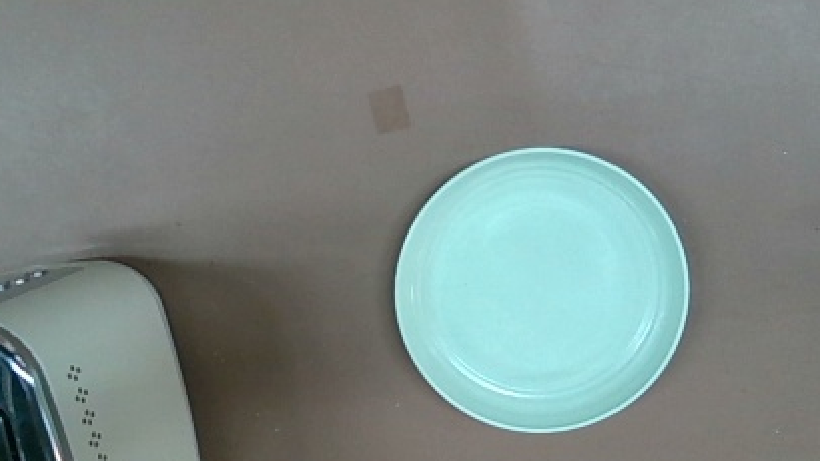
- Panning which way, right or left, would bring the toaster through the centre of the view before it exits?
a) right b) left
- b
- Does moving the toaster to the image centre require increasing its x-coordinate?
a) yes b) no
- a
